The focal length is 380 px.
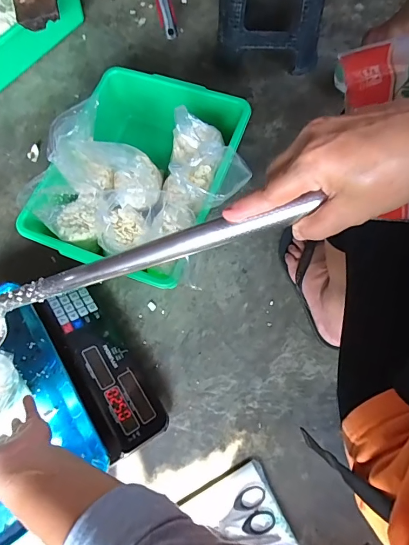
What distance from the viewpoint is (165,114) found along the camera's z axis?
0.780 meters

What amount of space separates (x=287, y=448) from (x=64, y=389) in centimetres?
36.1

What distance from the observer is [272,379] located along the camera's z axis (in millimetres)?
662

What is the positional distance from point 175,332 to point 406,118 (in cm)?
54.7

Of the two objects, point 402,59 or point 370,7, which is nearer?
point 402,59

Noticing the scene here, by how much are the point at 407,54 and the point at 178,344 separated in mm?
534

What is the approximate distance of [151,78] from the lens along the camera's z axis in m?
0.709

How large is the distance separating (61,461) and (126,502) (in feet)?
0.264

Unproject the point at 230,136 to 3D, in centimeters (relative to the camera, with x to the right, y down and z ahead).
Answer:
(5.3, -27.4, 74.7)

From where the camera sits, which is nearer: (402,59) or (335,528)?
(402,59)

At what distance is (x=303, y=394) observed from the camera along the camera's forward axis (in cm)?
65.5

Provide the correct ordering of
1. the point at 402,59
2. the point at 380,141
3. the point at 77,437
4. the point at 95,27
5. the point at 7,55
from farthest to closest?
the point at 95,27 → the point at 7,55 → the point at 77,437 → the point at 402,59 → the point at 380,141

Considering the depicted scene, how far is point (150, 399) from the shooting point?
62.6 centimetres

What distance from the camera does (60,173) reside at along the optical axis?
0.563m

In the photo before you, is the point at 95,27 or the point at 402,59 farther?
the point at 95,27

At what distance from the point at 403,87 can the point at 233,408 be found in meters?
0.521

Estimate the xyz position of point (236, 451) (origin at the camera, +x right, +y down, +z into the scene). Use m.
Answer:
(0.050, 0.282, 0.633)

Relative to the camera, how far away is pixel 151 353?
684mm

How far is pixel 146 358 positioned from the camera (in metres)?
0.680

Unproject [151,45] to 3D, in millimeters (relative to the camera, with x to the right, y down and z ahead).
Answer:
(-130, -558, 885)

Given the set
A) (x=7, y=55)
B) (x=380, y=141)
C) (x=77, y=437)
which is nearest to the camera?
(x=380, y=141)

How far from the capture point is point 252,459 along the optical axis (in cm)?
62.7

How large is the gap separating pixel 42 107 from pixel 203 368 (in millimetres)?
704
